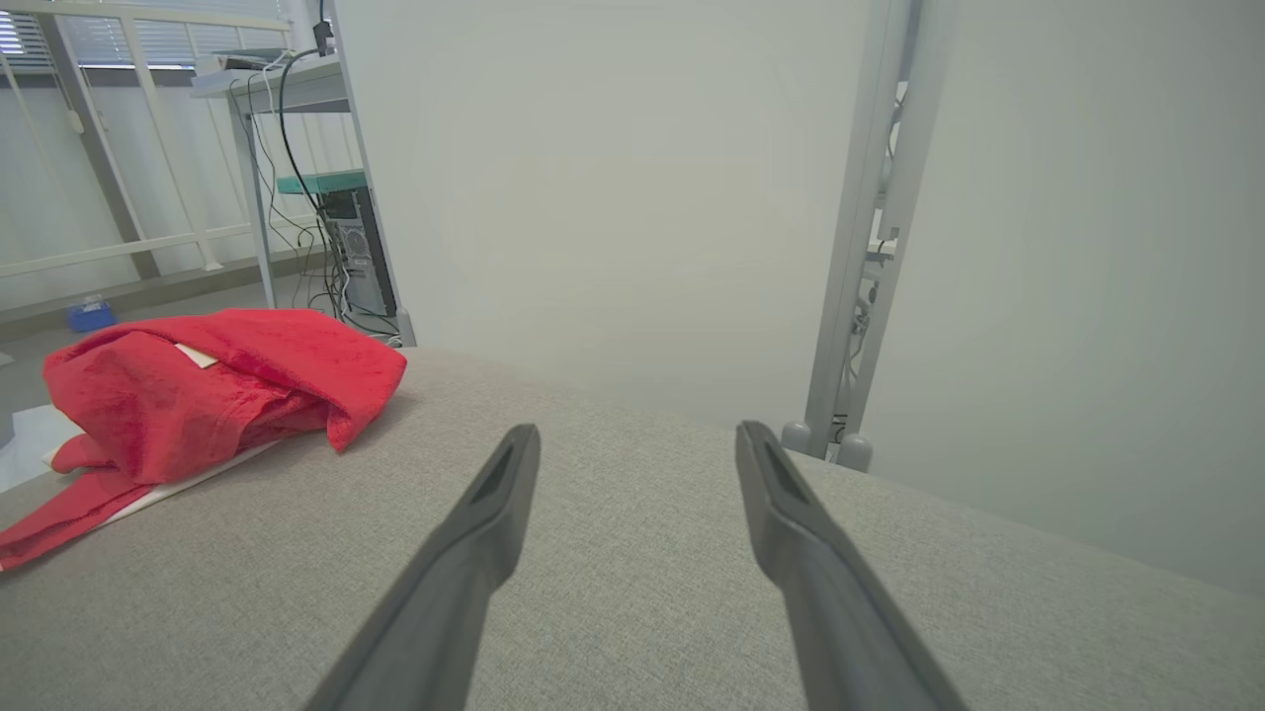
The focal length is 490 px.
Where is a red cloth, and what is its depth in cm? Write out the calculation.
Pixel: (304, 376)
Edges: (151, 320), (205, 469)
Apparent span = √((205 - 151)² + (469 - 320)²) = 158 px
True span ≈ 11.6 cm
Depth = focal length · true span / apparent span = 490 · 11.6 / 158 = 36.0 cm
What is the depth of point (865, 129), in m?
0.496
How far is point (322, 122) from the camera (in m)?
2.384
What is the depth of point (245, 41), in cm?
225.9
